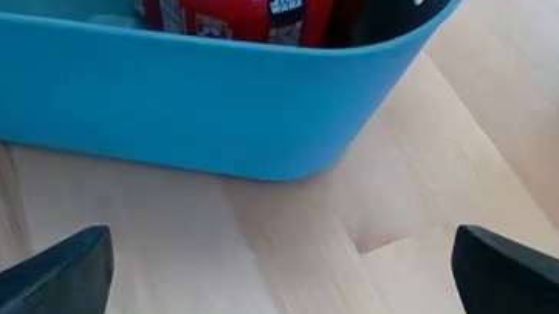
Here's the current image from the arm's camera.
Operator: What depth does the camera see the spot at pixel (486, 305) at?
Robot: 0.098 m
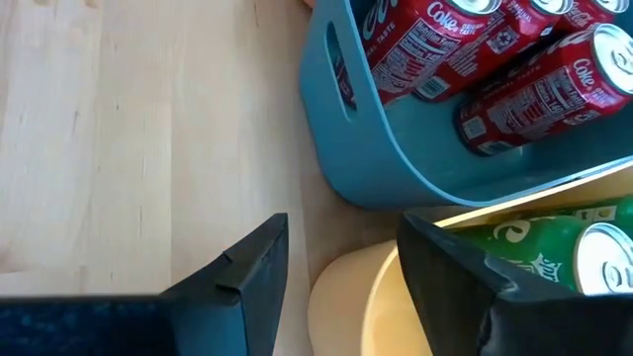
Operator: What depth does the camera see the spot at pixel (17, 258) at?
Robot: 0.181 m
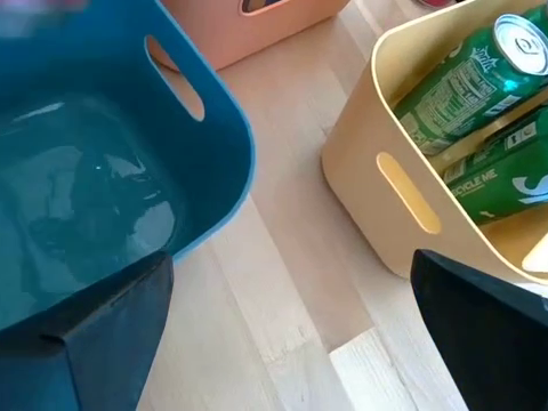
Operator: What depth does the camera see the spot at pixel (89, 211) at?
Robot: 0.259 m
